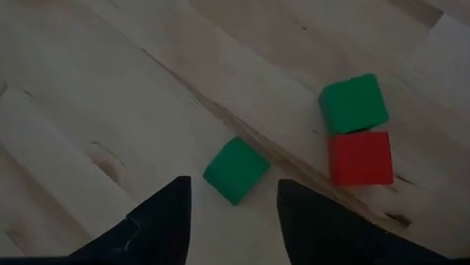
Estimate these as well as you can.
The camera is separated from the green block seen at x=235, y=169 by 21 centimetres.
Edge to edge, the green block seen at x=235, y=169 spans 3 centimetres.
